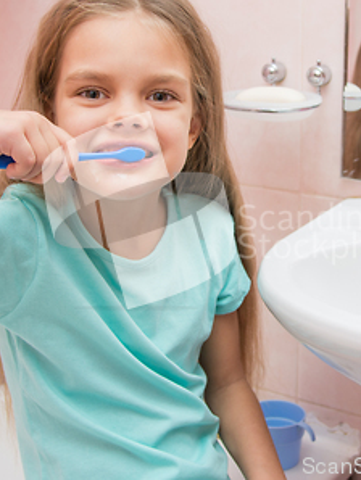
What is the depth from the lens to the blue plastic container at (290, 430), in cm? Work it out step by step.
Edge pixels: (269, 399), (293, 467)
True size parallel to the image plane ≈ 12.0 cm
Size in the image = √((293 - 269)² + (467 - 399)²) = 72 px
Focal length ≈ 690 px
Depth = focal length · true size / size in the image = 690 · 12.0 / 72 = 115.0 cm
